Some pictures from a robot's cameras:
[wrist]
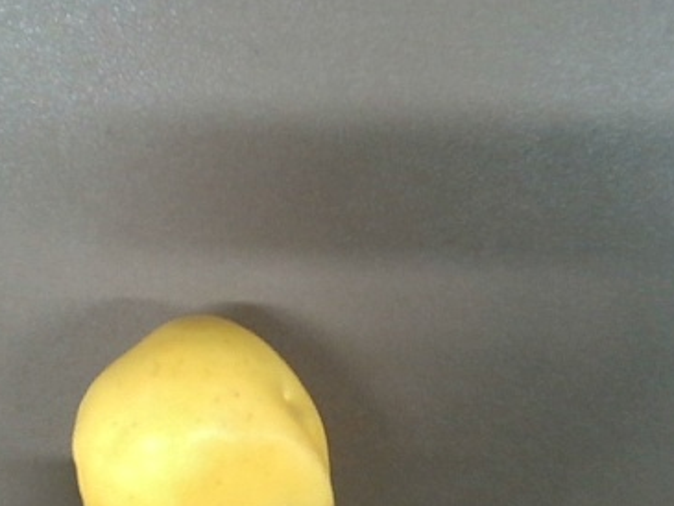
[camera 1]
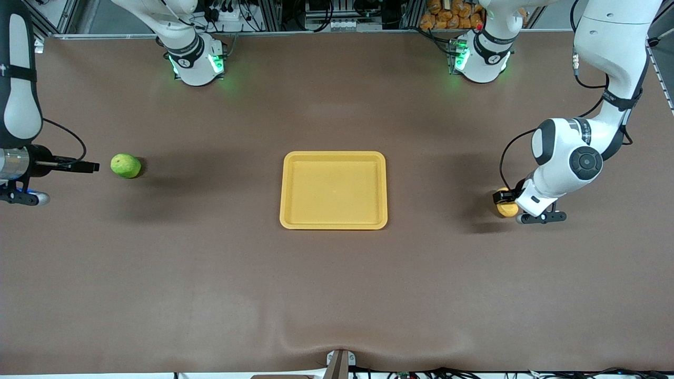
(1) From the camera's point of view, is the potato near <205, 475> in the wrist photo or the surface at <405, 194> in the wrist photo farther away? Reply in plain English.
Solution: The surface at <405, 194> in the wrist photo is deeper.
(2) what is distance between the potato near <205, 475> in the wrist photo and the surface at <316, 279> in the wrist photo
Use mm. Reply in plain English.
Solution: Around 56 millimetres, point to point.
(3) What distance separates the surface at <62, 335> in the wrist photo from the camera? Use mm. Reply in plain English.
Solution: Somewhere near 162 millimetres.
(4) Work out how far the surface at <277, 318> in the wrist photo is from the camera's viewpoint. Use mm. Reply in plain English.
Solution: I'd say 166 millimetres.
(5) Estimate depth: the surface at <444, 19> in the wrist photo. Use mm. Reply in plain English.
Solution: The surface at <444, 19> in the wrist photo sits about 158 millimetres away.
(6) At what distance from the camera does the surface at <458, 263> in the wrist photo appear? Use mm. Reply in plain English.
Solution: Around 168 millimetres.
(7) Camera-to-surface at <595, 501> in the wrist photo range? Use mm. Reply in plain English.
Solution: 182 millimetres.
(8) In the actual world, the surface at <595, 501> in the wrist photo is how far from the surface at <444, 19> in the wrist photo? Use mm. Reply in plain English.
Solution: Close to 121 millimetres.
